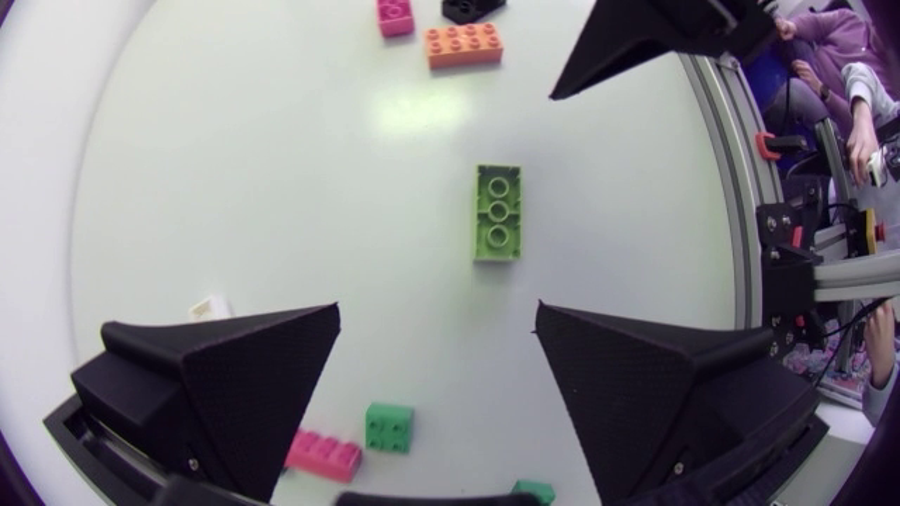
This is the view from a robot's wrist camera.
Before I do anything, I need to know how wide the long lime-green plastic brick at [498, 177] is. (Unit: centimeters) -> approx. 3.1 centimeters
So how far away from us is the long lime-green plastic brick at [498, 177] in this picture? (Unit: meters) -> approx. 0.211 meters
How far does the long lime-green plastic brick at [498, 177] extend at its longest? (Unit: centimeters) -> approx. 6.3 centimeters
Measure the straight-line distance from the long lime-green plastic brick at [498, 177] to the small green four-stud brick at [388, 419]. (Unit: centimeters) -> approx. 18.0 centimeters
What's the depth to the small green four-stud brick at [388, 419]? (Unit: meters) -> approx. 0.187 meters
